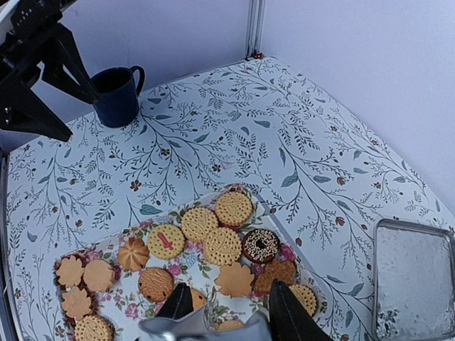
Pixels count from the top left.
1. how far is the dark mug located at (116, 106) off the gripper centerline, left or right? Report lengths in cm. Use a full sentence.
The arm's lateral step to align the jaws with the dark mug located at (116, 106) is 19.3 cm left.
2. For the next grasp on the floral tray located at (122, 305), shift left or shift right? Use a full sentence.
In the photo, the floral tray located at (122, 305) is found to the left of the gripper.
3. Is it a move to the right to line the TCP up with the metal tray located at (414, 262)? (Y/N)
Y.
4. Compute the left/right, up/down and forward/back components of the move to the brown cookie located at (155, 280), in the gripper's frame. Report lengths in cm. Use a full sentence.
In the end effector's own frame, reaching the brown cookie located at (155, 280) takes a move of 8.6 cm left, 13.8 cm down and 11.2 cm forward.
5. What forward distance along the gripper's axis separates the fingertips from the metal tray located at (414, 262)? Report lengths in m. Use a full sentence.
Along where the gripper points, the separation between its tips and the metal tray located at (414, 262) is 0.123 m.
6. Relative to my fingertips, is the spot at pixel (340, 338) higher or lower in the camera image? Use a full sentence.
In the camera image, the spot at pixel (340, 338) appears lower than the fingertips.
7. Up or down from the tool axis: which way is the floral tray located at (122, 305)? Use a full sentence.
To aim directly at the floral tray located at (122, 305), the end effector must shift, in its own frame, down.
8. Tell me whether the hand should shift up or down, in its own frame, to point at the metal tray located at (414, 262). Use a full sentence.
In gripper coordinates, pointing straight at the metal tray located at (414, 262) requires the gripper to move down.
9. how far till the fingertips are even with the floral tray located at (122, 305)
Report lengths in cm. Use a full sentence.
To be level with the floral tray located at (122, 305), the gripper must still advance 8.4 cm.
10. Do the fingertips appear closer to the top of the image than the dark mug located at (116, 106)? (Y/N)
N.
